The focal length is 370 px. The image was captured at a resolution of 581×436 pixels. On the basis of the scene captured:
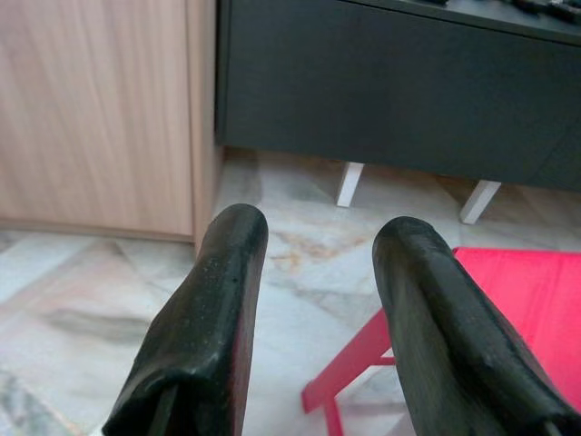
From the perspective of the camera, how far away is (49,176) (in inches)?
26.94

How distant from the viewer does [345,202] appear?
1.103m

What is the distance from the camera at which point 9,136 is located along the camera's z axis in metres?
0.626

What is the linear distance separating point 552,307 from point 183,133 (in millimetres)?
561

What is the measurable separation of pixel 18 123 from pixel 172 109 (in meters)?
0.262

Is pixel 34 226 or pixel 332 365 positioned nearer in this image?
pixel 332 365

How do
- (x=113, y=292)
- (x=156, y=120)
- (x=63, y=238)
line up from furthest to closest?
(x=63, y=238) > (x=113, y=292) > (x=156, y=120)

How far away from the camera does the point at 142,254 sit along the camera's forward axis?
2.789 ft

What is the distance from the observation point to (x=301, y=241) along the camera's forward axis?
98.1cm

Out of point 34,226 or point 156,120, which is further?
point 34,226

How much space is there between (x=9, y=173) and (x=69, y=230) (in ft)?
0.570

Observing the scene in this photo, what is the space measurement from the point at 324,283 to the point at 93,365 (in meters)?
0.504

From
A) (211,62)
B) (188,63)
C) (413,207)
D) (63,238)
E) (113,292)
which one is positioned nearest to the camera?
(188,63)

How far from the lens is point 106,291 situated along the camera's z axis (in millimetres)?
770

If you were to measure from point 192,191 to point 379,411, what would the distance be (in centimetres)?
54.7

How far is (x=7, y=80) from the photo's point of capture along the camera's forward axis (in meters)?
0.561

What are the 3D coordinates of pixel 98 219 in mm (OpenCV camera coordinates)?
(-406, 8, 762)

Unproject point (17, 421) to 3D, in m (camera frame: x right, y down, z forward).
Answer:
(-0.439, 0.326, 0.585)

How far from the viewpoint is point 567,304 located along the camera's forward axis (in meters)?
0.343

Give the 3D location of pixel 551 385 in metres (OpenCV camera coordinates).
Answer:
(0.039, 0.026, 0.056)

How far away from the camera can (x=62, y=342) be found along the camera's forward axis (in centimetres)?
68.1

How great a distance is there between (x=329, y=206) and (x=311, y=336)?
0.438 meters

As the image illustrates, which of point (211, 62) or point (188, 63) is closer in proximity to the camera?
point (188, 63)
